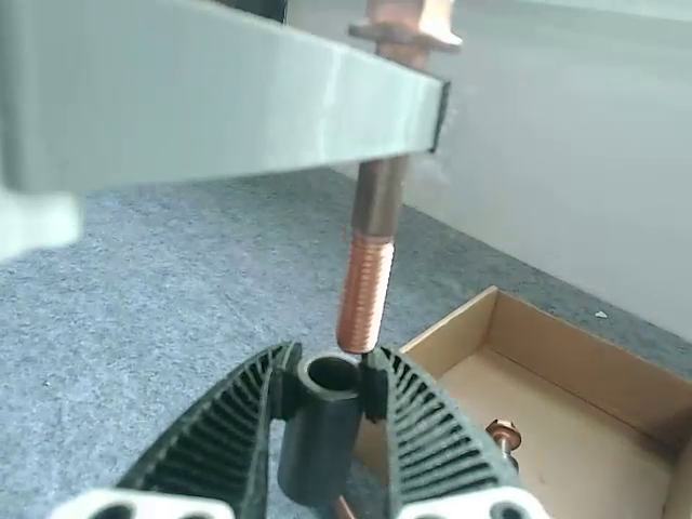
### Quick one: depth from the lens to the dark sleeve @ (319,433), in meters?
Close to 0.116 meters.

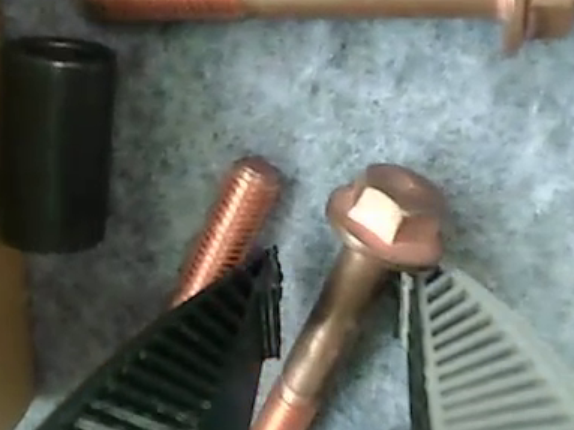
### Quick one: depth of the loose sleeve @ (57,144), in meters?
Close to 0.112 meters.

